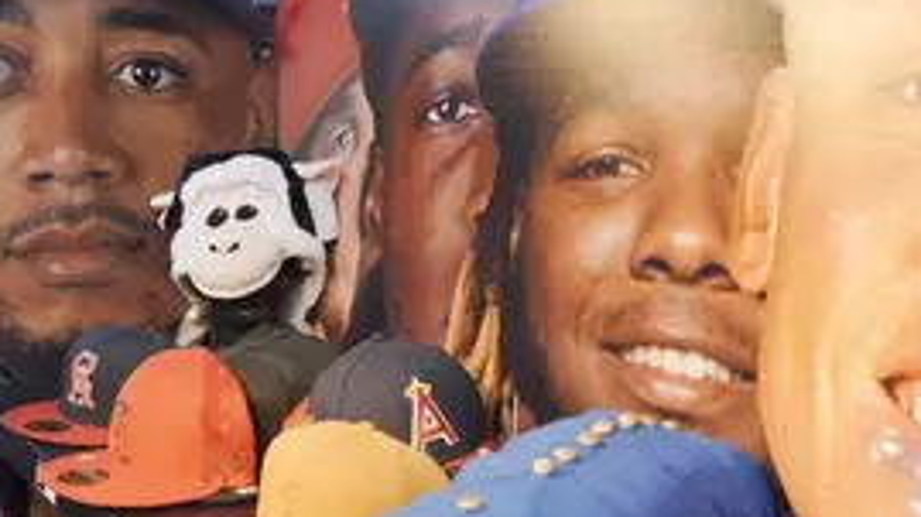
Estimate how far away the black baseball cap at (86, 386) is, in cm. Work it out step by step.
Opposite edges: (148, 328), (40, 443)
Actual size ≈ 26.1 cm
Size in pixels = √((148 − 40)² + (443 − 328)²) = 158 px
Focal length ≈ 1160 px
Depth = focal length × actual size ÷ size in pixels = 1160 × 26.1 ÷ 158 = 191.6 cm
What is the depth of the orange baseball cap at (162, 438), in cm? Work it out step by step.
Opposite edges: (39, 467), (259, 465)
Actual size ≈ 29.0 cm
Size in pixels = √((259 − 39)² + (467 − 465)²) = 220 px
Depth = focal length × actual size ÷ size in pixels = 1160 × 29.0 ÷ 220 = 152.9 cm
